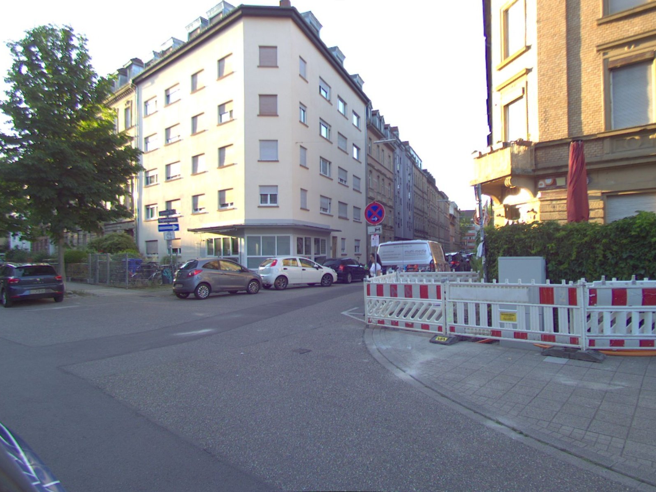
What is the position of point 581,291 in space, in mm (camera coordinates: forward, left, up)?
(5756, -3642, -641)

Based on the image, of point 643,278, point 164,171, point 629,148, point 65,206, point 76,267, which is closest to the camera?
point 643,278

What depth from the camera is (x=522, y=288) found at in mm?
6373

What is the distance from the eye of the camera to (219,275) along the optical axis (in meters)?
15.6

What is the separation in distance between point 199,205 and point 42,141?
13844 millimetres

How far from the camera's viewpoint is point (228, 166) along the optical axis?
26.5m

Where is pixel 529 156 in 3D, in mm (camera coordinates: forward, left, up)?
(13807, -6943, 3005)

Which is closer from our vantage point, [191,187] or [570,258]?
[570,258]

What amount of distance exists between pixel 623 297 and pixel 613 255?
3.98 feet

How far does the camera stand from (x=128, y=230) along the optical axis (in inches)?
1455

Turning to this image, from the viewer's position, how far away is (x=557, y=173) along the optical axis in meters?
13.4

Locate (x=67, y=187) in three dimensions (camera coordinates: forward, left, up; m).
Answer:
(15.75, 9.77, 2.13)

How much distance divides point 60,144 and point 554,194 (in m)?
17.4

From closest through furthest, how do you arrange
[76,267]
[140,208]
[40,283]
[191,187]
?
[40,283]
[76,267]
[191,187]
[140,208]

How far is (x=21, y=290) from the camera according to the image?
14.2 meters

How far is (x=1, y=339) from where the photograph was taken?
305 inches

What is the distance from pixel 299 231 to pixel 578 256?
67.3ft

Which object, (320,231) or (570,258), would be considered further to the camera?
(320,231)

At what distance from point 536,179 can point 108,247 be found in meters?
29.8

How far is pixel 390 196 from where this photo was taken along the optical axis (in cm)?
4976

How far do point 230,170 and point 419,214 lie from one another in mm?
48028

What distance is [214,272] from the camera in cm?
1544

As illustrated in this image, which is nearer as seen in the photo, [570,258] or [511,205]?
[570,258]
